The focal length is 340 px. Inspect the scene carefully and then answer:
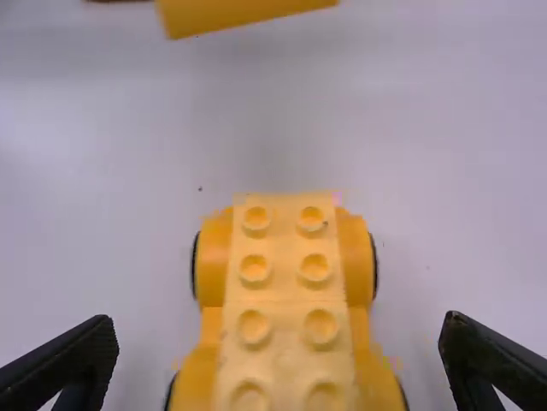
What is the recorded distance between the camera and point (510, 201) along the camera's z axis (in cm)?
15.6

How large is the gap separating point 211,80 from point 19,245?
14.8cm

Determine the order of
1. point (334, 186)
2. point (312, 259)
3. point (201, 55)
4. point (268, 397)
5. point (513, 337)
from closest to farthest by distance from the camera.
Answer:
point (268, 397)
point (312, 259)
point (513, 337)
point (334, 186)
point (201, 55)

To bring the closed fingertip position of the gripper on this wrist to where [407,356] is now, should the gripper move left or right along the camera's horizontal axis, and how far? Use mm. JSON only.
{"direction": "right", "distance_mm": 45}

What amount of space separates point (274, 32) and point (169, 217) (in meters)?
0.195

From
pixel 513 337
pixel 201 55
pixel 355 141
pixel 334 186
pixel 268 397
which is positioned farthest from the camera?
pixel 201 55

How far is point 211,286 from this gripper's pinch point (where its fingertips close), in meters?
0.023

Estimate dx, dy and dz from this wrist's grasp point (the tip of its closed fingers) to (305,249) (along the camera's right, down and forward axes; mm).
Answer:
(8, -24, 0)

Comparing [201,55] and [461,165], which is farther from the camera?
[201,55]

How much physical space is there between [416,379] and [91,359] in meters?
0.098

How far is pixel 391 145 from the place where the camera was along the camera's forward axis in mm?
182

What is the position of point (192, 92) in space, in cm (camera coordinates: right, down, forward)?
(-5.3, -7.7, 21.8)

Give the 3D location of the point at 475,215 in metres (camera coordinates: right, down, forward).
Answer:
(0.092, 0.003, 0.151)

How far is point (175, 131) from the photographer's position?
19.3 centimetres

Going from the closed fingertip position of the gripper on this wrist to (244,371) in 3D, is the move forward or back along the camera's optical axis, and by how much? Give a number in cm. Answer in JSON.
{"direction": "back", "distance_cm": 2.0}

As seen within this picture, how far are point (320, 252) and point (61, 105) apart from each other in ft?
0.672

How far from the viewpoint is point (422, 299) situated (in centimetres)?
12.7

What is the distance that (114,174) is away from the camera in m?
0.172

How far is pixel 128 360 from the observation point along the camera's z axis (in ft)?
0.376

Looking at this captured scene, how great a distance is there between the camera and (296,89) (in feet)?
0.717

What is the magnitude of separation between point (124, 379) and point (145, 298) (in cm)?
2.9

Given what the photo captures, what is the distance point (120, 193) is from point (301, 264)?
0.112 meters

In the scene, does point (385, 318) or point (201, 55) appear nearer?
point (385, 318)

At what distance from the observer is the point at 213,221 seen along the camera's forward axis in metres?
0.111

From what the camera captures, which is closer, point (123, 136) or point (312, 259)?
point (312, 259)

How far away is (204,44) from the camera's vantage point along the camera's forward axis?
25.9 centimetres

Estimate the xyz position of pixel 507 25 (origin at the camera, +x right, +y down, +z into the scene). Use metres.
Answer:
(0.192, -0.151, 0.273)
